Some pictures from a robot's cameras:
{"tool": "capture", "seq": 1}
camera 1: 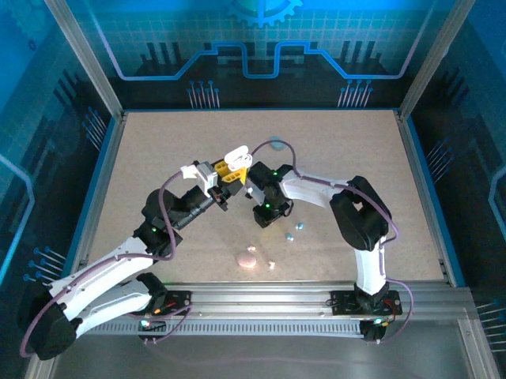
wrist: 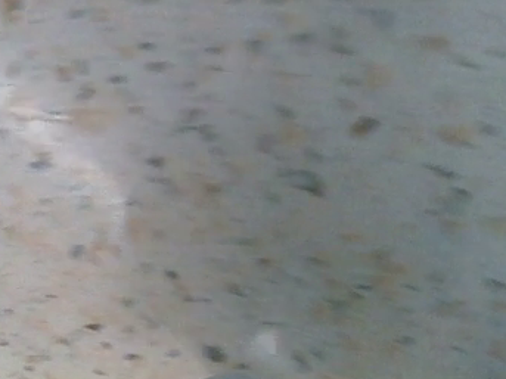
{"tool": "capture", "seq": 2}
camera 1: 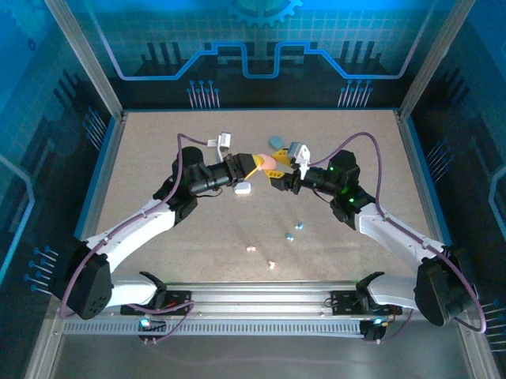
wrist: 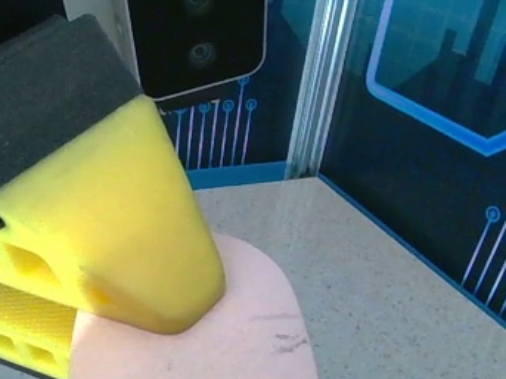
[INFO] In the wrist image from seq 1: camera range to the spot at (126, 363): 0.107 metres
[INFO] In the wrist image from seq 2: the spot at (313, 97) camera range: 0.874 metres
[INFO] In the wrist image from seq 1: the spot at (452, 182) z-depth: 0.090 metres
